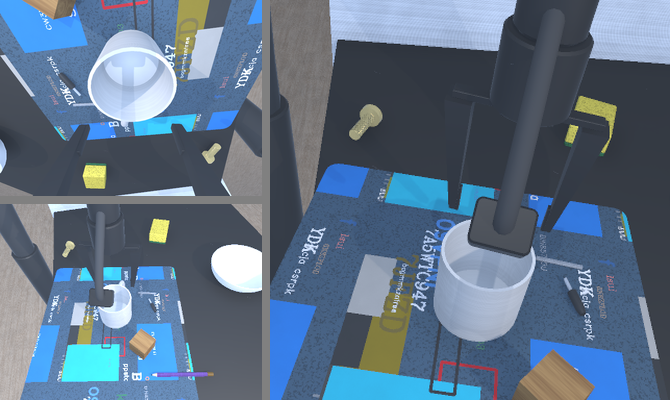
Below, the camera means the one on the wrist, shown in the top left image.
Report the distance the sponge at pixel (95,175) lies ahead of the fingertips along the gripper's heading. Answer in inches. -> 3.1 in
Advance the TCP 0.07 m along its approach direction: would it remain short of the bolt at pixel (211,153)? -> Yes
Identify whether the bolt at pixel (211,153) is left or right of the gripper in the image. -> Right
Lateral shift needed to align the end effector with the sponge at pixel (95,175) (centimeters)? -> Left: 10.0 cm
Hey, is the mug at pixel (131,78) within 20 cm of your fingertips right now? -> Yes
